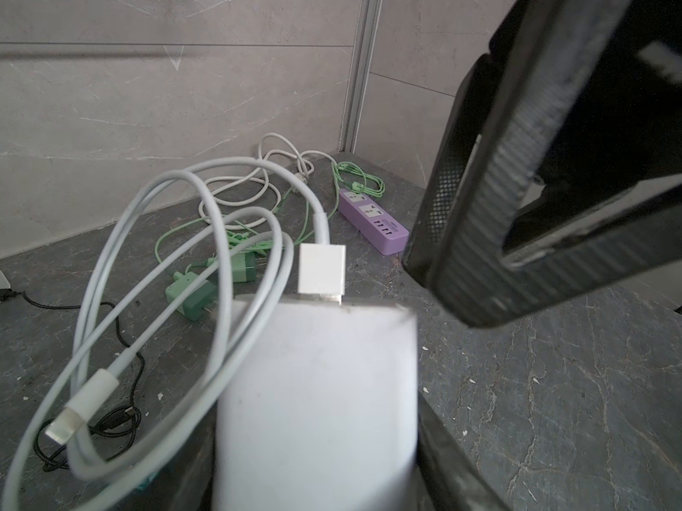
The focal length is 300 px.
Any idea how far the purple power strip at (371,218) is from the surface at (300,467) (inches)?
Answer: The purple power strip at (371,218) and the surface at (300,467) are 18.1 in apart.
Of the surface at (371,476) and the purple power strip at (371,218), which has the smaller depth?
Answer: Between the purple power strip at (371,218) and the surface at (371,476), the nearer to the camera turns out to be the surface at (371,476).
Quick one: depth of the surface at (352,356) (inches)?
Answer: The distance between the camera and the surface at (352,356) comes out to 2.9 in.
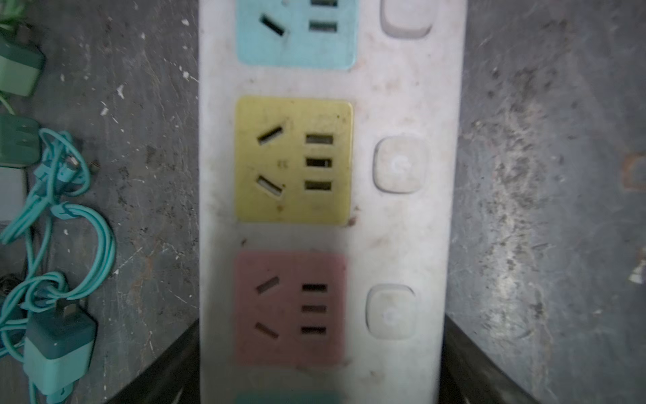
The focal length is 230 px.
Any idea how far the teal plug at (59,346) is from the surface at (565,345) (inches)?
Answer: The teal plug at (59,346) and the surface at (565,345) are 12.1 in apart.
Of the surface at (528,42) and the teal plug at (59,346), which has the smaller depth?
Answer: Between the teal plug at (59,346) and the surface at (528,42), the nearer to the camera turns out to be the surface at (528,42).
Quick one: depth of the surface at (565,345) (inches)?
Answer: The distance between the camera and the surface at (565,345) comes out to 3.6 in.
